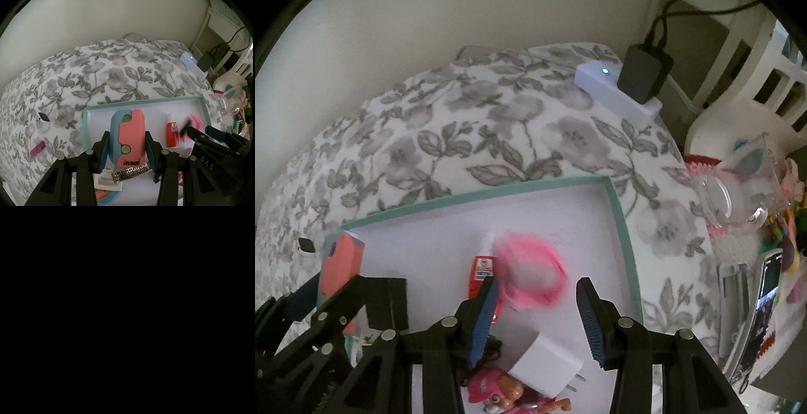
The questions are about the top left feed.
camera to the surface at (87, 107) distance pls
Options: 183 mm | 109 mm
183 mm
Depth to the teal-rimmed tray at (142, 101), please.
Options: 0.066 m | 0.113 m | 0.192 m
0.192 m
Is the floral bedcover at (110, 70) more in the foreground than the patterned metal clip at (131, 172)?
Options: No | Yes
No
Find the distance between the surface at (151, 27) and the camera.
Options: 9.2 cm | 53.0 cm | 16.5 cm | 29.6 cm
29.6 cm
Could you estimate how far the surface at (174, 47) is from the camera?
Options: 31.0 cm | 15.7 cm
31.0 cm
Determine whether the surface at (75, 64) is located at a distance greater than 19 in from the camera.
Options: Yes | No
No
